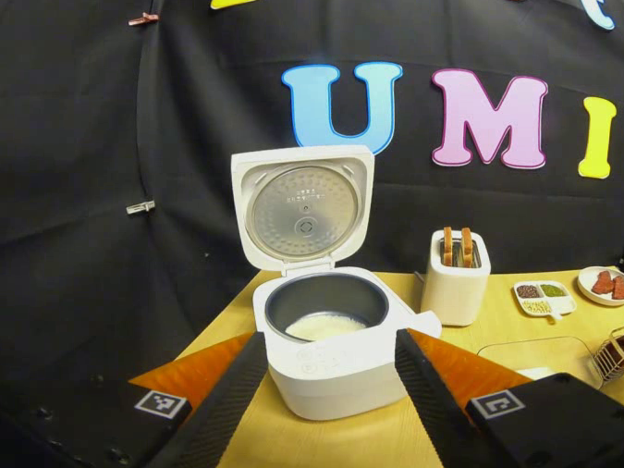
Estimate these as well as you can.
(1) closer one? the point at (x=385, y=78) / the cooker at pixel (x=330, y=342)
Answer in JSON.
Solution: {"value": "cooker at pixel (x=330, y=342)"}
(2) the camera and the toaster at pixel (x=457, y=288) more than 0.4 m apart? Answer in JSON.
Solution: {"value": true}
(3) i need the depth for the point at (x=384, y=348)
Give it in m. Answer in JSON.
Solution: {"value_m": 0.312}
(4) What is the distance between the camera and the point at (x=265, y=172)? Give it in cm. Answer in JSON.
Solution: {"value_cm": 44.2}
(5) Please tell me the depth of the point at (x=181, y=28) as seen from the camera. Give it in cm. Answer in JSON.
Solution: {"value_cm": 66.7}
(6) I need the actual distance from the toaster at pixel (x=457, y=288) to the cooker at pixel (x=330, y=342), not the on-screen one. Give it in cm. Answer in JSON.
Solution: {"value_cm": 32.9}
